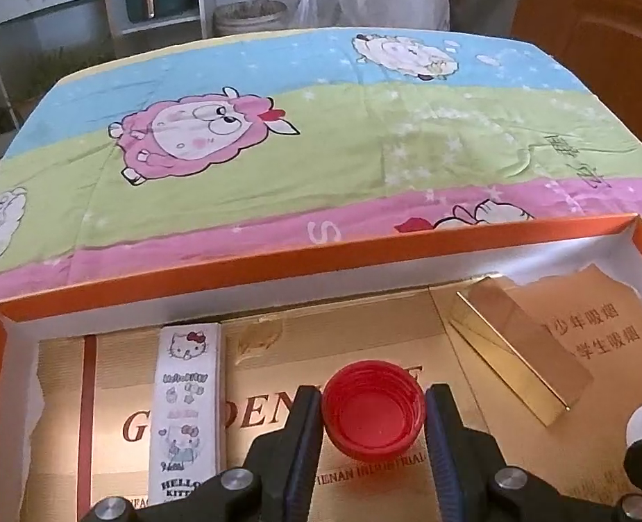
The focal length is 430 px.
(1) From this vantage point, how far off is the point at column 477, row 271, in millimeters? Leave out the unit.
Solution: 175
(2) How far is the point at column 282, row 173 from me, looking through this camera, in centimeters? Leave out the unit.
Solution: 23
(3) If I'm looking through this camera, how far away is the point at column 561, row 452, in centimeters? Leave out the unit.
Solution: 12
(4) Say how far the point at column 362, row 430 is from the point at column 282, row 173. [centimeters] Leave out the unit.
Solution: 15
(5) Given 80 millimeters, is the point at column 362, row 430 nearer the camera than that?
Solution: no
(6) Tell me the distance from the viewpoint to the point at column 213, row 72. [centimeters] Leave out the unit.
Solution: 33
